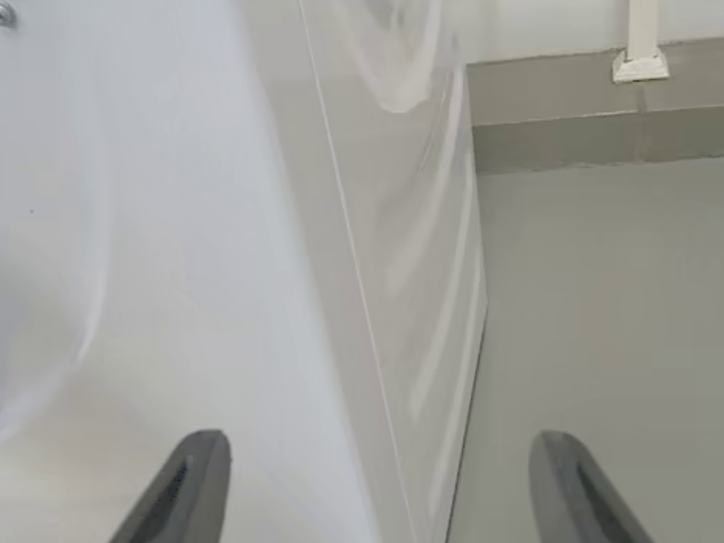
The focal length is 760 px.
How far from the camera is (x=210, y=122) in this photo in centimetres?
25.2

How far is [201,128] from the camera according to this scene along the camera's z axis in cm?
25.3

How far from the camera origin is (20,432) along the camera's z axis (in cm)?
37.8

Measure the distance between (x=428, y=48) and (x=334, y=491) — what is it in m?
0.271

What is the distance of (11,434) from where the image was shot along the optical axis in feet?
1.249

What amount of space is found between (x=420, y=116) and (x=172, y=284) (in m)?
0.211

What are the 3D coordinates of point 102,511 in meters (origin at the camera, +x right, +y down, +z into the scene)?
(-0.141, 0.130, 0.402)

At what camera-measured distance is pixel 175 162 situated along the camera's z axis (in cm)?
26.3

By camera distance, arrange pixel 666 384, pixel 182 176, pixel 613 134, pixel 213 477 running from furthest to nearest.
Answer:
1. pixel 613 134
2. pixel 666 384
3. pixel 182 176
4. pixel 213 477

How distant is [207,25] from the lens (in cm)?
23.3

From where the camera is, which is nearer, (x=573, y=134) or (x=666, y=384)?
(x=666, y=384)

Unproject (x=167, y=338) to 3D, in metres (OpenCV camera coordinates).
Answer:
(-0.081, 0.028, 0.313)

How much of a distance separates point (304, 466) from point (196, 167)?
0.150 meters

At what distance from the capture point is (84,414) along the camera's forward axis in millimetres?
356

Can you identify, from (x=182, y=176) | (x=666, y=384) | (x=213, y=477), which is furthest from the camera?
(x=666, y=384)

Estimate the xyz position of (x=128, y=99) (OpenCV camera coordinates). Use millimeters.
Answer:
(-77, -56, 253)

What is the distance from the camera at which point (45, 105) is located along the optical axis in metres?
0.281

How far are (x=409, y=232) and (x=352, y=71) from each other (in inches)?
4.76

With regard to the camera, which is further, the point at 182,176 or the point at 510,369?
the point at 510,369

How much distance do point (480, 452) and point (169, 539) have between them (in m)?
0.553

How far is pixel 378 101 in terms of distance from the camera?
362 millimetres

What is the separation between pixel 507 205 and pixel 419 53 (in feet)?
1.758

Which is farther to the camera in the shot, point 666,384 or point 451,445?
point 666,384
